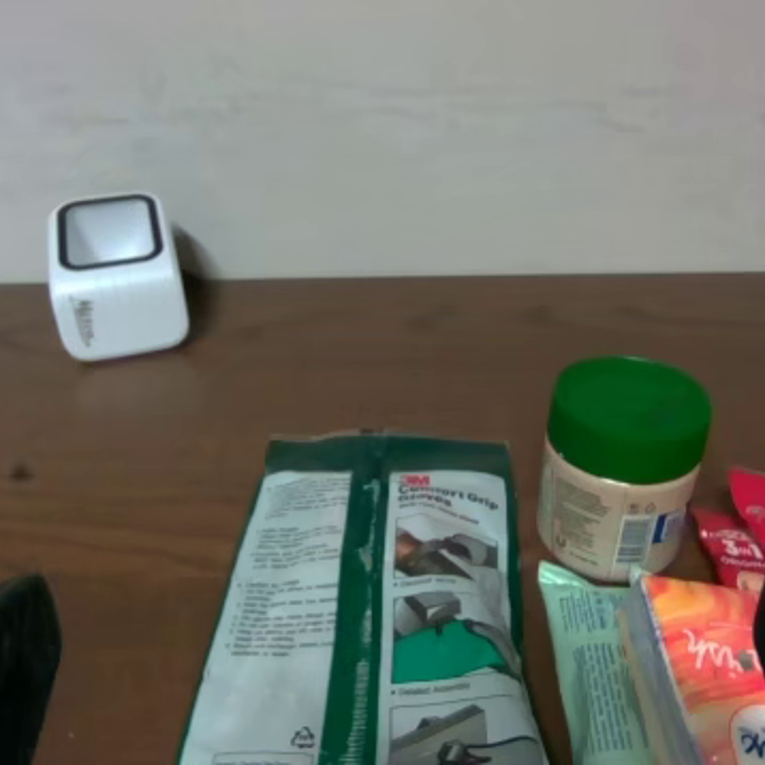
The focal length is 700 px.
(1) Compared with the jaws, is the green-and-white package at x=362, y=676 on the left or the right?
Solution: Left
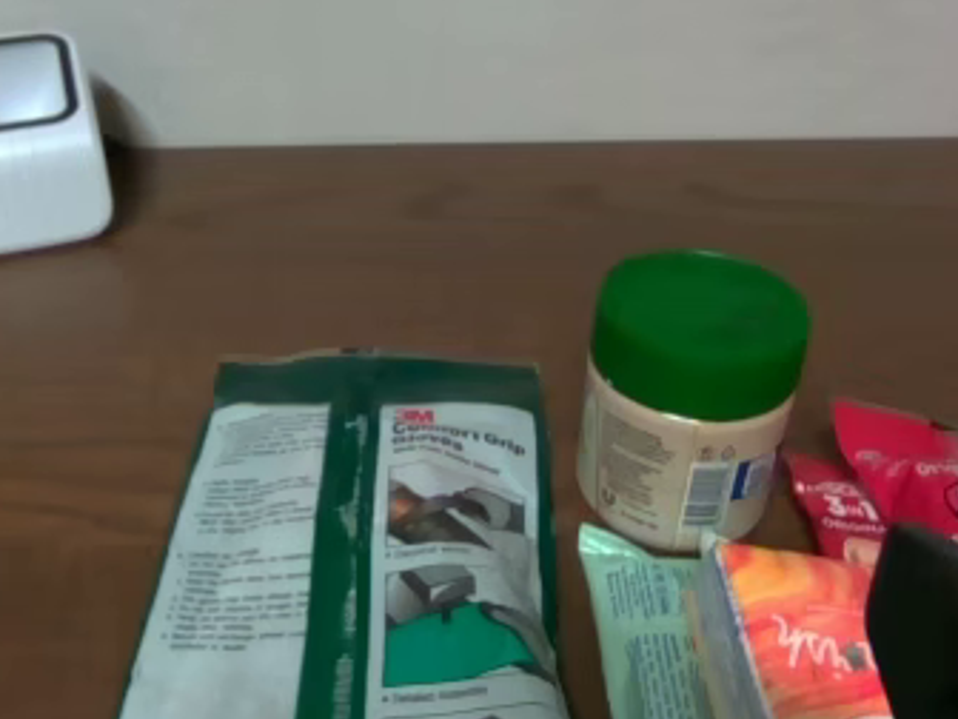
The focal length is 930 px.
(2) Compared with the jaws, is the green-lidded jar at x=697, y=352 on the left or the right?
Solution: Right
